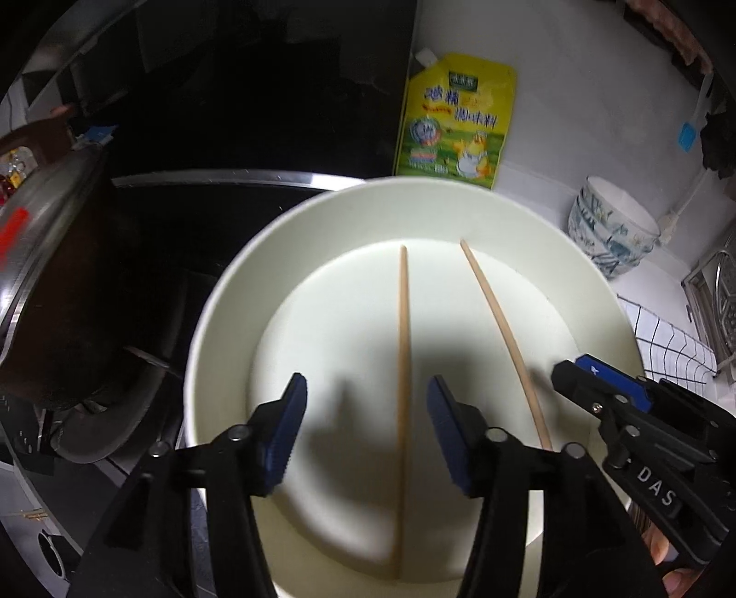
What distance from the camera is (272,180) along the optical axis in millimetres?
306

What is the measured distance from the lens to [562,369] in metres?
0.123

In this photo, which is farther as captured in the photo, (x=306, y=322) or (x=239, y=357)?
(x=306, y=322)

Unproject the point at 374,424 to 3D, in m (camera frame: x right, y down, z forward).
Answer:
(0.004, 0.070, 0.160)

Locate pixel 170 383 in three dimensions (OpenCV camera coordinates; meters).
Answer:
(-0.128, 0.049, 0.146)

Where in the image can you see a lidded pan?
[50,285]

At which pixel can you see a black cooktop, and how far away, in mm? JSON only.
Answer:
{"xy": [207, 221], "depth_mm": 269}

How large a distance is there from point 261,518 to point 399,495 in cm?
8.0

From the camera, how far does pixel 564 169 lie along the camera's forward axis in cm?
27.9

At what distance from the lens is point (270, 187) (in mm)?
301

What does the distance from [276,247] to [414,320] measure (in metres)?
0.105

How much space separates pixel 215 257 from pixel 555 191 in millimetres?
432

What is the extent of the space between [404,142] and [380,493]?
1.106 ft

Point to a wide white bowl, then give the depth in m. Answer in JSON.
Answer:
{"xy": [221, 322], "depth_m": 0.134}

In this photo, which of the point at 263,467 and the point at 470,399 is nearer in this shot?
the point at 263,467

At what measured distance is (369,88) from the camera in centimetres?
20.2

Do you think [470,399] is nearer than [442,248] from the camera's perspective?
Yes

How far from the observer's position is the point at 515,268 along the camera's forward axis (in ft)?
0.738

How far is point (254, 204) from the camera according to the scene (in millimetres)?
285

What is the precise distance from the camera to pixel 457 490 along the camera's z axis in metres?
0.140
